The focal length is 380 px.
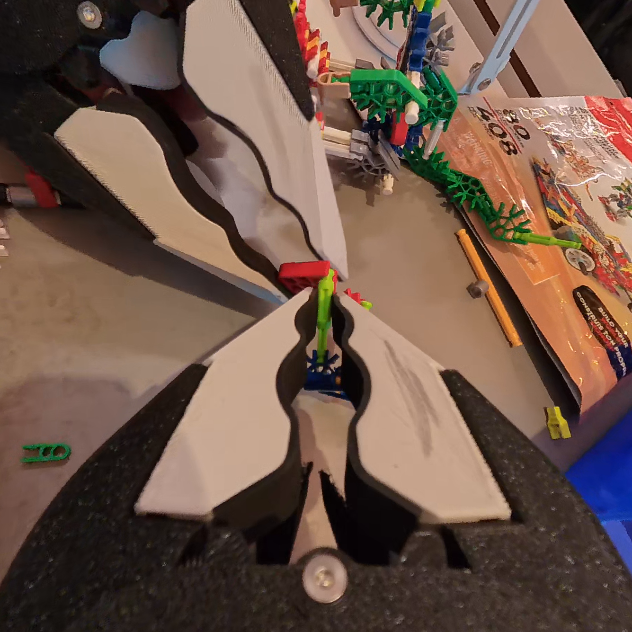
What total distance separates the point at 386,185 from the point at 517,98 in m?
0.211

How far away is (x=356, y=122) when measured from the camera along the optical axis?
0.266 meters

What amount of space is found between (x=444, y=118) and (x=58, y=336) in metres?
0.228

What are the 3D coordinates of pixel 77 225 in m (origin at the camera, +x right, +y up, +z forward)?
(-0.107, 0.040, 0.178)

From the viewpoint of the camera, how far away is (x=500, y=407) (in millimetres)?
225

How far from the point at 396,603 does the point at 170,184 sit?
0.131 metres

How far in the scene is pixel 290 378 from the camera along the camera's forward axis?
0.322 feet

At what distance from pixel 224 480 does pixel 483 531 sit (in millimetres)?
45

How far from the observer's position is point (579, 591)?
0.166ft

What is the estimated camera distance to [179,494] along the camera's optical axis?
65mm

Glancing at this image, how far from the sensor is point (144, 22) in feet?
0.410

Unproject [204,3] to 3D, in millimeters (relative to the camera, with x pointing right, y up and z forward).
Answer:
(-30, 84, 109)

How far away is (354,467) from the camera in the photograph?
0.230ft

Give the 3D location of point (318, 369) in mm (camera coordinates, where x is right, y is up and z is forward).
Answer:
(1, -21, 148)

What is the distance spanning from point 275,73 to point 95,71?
0.176 feet

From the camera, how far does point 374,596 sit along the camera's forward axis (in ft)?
0.156

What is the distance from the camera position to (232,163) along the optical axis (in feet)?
0.721
